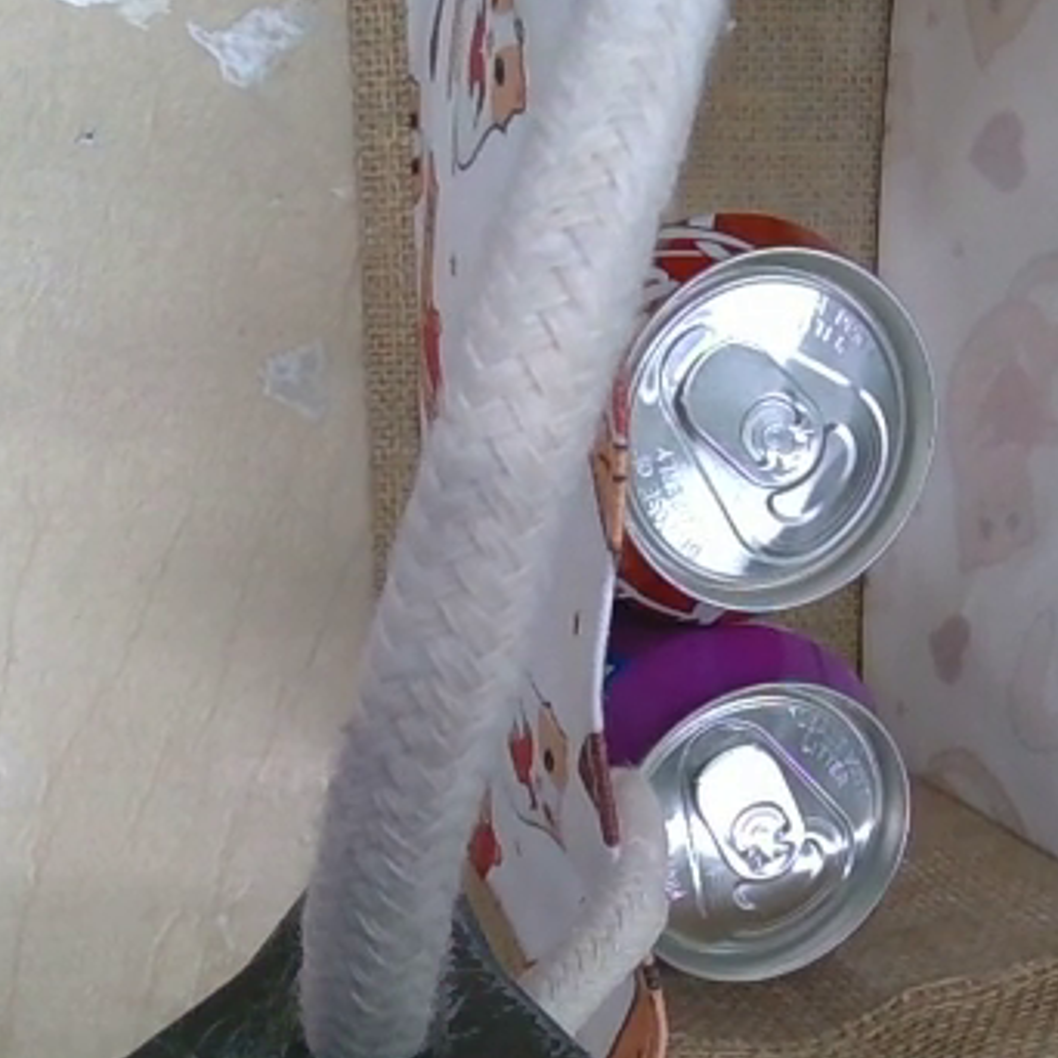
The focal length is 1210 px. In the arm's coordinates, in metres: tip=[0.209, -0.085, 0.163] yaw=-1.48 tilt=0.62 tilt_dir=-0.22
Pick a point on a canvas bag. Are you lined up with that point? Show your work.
Canvas bag: pixel (1000, 979)
Going straight down, the gripper lands at: (279, 646)
Offset right in the image ≈ 0.111 m
Offset up in the image ≈ -0.037 m
Image right, in the arm's axes = (cos(yaw), sin(yaw)) = (cos(-1.48), sin(-1.48)) = (0.091, -0.996)
Image up, in the arm's axes = (-sin(yaw), cos(yaw)) = (0.996, 0.091)
Move = offset right × image right + offset up × image up = 0.111 × (0.091, -0.996) + (-0.037) × (0.996, 0.091) = (-0.027, -0.114) m
New position = tip + move = (0.209, -0.085) + (-0.027, -0.114) = (0.182, -0.199) m
Distance to move = √((-0.027)² + (-0.114)²) = 0.117 m
Lined up (within 0.02 m)? 0.117 ≥ 0.02, so no
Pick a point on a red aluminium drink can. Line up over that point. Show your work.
Red aluminium drink can: pixel (771, 397)
Going straight down, the gripper lands at: (279, 646)
Offset right in the image ≈ 0.065 m
Offset up in the image ≈ 0.060 m
Image right, in the arm's axes = (cos(yaw), sin(yaw)) = (cos(-1.48), sin(-1.48)) = (0.091, -0.996)
Image up, in the arm's axes = (-sin(yaw), cos(yaw)) = (0.996, 0.091)
Move = offset right × image right + offset up × image up = 0.065 × (0.091, -0.996) + 0.060 × (0.996, 0.091) = (0.066, -0.059) m
New position = tip + move = (0.209, -0.085) + (0.066, -0.059) = (0.275, -0.144) m
Distance to move = √(0.066² + (-0.059)²) = 0.089 m
Lined up before moving (within 0.02 m)? 0.089 ≥ 0.02, so no
